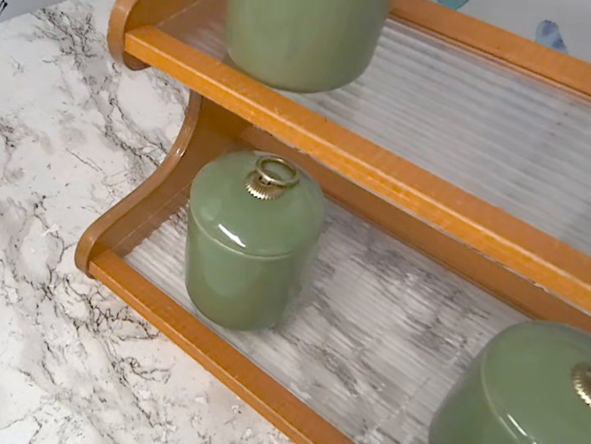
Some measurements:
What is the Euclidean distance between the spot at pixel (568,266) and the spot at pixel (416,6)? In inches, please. approx. 6.7 in
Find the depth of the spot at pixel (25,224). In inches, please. approx. 14.7 in
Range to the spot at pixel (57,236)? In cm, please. approx. 37.4 cm
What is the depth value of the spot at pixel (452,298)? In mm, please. approx. 414 mm
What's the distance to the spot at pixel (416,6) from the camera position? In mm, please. approx. 337 mm
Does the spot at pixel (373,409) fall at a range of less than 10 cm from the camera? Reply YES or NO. NO
